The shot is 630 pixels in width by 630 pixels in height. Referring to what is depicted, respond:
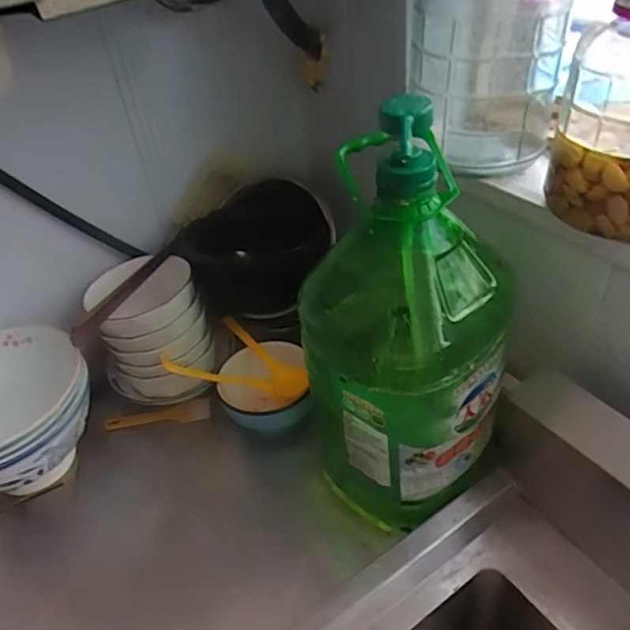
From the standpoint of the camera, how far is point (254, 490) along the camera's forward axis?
715mm

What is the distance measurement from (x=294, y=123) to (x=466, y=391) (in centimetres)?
55.7

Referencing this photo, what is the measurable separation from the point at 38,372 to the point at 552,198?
68.9cm

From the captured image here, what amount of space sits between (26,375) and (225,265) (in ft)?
1.035

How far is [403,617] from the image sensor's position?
21.53 inches

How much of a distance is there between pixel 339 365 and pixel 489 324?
143mm

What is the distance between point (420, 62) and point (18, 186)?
50.9 cm

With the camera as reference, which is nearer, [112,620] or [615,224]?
[615,224]

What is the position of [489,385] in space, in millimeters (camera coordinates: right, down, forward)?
(175, 71, 555)

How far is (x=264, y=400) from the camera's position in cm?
80.2

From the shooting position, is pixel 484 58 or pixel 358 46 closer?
pixel 484 58

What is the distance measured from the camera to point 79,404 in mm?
693

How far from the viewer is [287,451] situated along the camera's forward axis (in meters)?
0.737

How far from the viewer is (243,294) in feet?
2.666

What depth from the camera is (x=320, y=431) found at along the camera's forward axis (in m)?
0.725

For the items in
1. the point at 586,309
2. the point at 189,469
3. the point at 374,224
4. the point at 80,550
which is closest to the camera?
the point at 374,224

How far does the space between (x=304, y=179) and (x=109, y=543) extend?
0.617 meters

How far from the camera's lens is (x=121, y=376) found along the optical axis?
771 mm

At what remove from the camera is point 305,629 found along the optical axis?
53.8 centimetres

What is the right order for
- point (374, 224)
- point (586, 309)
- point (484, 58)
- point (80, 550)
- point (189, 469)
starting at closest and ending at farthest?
point (374, 224) → point (586, 309) → point (484, 58) → point (80, 550) → point (189, 469)

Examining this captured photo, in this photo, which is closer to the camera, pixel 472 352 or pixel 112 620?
pixel 472 352

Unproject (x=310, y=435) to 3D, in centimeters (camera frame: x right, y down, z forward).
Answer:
(-0.6, 15.9, 73.4)

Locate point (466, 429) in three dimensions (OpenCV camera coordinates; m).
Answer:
(0.152, 0.115, 0.558)
